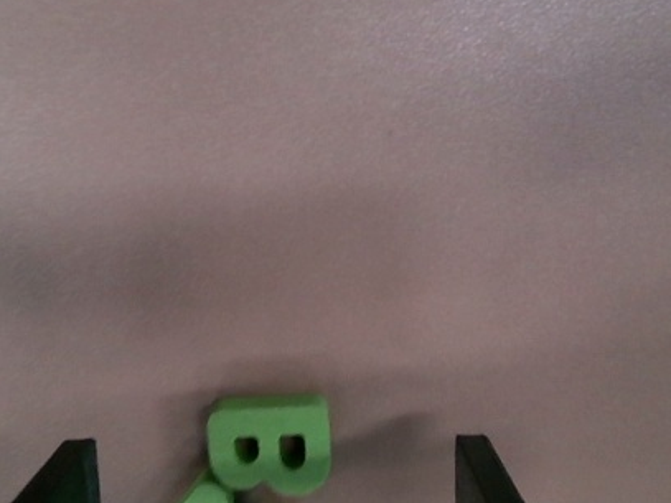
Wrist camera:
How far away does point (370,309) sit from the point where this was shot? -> I'd estimate 17 centimetres.
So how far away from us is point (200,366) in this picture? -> Looks like 17 centimetres.
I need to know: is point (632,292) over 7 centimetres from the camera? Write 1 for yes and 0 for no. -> 1
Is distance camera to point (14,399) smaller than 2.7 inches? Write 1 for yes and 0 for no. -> 0
